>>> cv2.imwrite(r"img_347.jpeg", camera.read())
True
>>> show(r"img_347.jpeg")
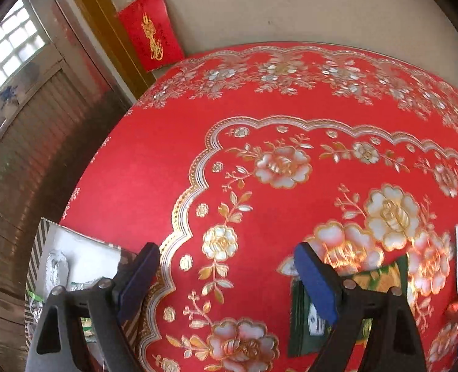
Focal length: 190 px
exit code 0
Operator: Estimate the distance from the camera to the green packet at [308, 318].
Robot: 0.083 m
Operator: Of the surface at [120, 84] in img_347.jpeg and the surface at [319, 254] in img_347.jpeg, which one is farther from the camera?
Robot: The surface at [120, 84] in img_347.jpeg
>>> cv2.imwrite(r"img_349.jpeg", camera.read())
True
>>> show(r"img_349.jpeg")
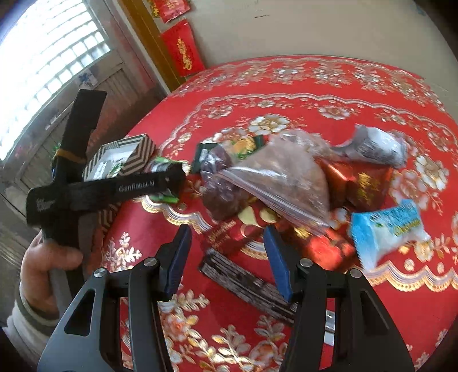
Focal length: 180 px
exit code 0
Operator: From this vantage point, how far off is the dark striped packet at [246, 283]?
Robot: 0.121 m
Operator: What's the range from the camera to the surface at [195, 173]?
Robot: 0.226 m
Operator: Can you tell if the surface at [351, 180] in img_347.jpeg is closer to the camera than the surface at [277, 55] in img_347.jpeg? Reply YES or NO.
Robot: YES
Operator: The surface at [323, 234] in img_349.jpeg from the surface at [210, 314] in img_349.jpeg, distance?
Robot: 0.113 m
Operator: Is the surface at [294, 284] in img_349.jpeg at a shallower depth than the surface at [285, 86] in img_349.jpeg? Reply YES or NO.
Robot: YES
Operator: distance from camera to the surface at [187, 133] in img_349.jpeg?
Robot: 0.302 m
